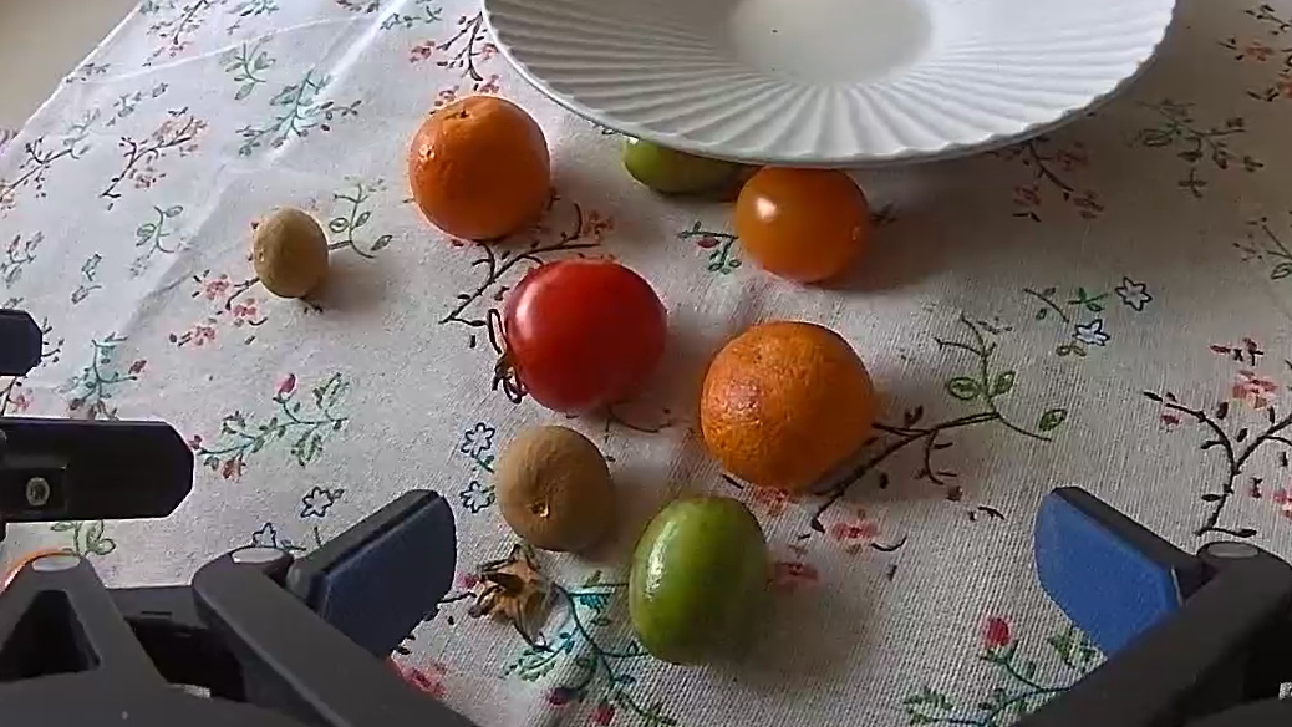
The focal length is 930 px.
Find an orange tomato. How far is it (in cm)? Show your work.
Location: (802, 223)
Edges: (735, 223), (870, 230)
Size in the image = √((870 − 735)² + (230 − 223)²) = 135 px
Real size ≈ 3.3 cm
Depth = focal length × real size / size in the image = 930 × 3.3 / 135 = 22.7 cm
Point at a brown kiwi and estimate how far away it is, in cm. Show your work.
Location: (553, 486)
Edges: (558, 425), (558, 553)
Size in the image = 553 − 425 = 128 px
Real size ≈ 2.7 cm
Depth = focal length × real size / size in the image = 930 × 2.7 / 128 = 19.6 cm
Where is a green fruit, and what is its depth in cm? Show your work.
Location: (697, 576)
Edges: (627, 573), (766, 587)
Size in the image = √((766 − 627)² + (587 − 573)²) = 140 px
Real size ≈ 2.6 cm
Depth = focal length × real size / size in the image = 930 × 2.6 / 140 = 17.3 cm
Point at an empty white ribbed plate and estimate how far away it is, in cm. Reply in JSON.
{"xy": [829, 10], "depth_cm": 28.8}
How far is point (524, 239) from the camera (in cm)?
25.4
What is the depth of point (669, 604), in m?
0.162
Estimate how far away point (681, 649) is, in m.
0.164
